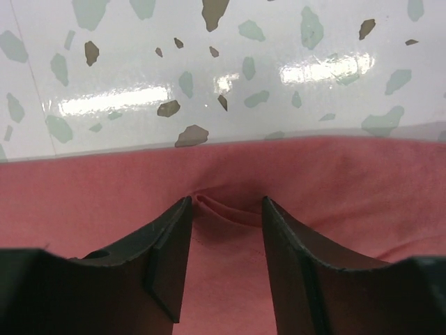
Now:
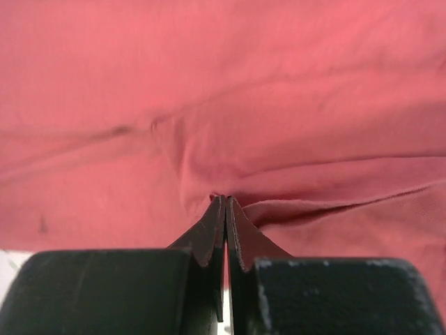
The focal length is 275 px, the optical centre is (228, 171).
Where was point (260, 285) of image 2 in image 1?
on the gripper
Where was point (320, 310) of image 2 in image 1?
on the gripper
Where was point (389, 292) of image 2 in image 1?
on the gripper
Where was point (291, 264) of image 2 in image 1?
on the gripper
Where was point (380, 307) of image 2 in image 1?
on the gripper
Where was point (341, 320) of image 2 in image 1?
on the gripper
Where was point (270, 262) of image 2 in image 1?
on the gripper
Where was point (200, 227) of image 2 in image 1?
on the gripper
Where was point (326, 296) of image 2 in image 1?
on the gripper
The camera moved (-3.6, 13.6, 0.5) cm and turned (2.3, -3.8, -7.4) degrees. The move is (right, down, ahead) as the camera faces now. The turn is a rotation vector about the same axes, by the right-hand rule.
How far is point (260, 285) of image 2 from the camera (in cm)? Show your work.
Match in image 1: it moves with the camera, so can't triangulate
Depth ≈ 3.2 cm
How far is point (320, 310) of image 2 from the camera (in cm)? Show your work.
Match in image 1: it moves with the camera, so can't triangulate
Depth ≈ 3.0 cm
